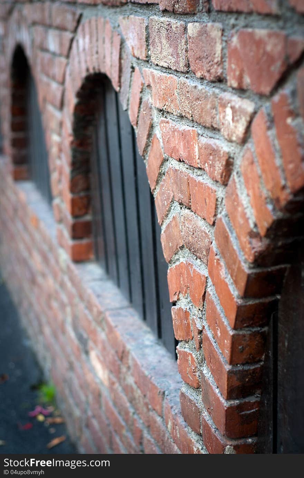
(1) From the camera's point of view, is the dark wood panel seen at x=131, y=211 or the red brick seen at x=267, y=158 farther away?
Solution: My answer is the dark wood panel.
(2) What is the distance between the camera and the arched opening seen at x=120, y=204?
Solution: It's 86.0 inches away.
